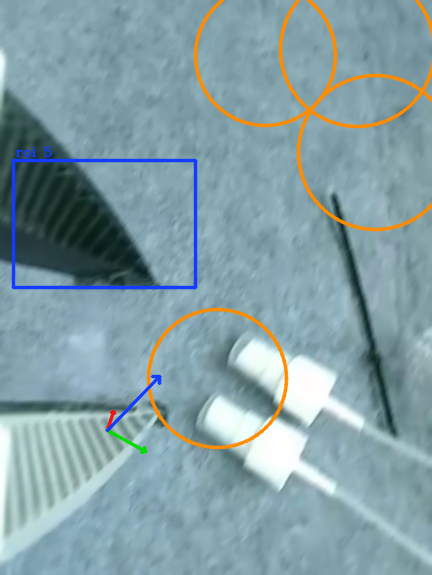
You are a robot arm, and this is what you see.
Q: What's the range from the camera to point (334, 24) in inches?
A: Around 10.3 inches
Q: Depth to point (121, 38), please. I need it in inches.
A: Around 11.0 inches
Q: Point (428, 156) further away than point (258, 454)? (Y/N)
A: Y
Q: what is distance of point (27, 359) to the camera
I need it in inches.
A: Around 9.2 inches
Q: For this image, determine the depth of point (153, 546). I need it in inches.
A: Around 7.9 inches
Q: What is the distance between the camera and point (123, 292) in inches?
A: Around 9.3 inches
